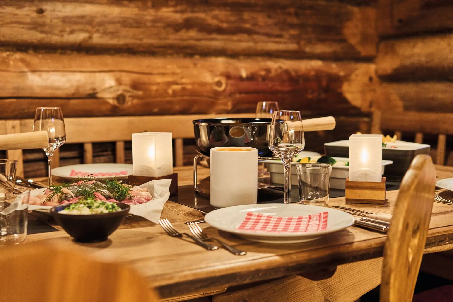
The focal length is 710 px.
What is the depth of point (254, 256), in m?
1.13
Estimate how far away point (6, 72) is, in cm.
209.2
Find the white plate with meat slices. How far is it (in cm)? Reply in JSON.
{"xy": [136, 198], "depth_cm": 136.9}
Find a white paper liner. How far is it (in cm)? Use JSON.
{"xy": [138, 210], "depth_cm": 129.9}
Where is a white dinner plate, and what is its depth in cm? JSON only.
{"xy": [276, 210], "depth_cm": 131.1}
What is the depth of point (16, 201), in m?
1.20
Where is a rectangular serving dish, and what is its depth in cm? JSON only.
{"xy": [334, 176], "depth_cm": 163.9}
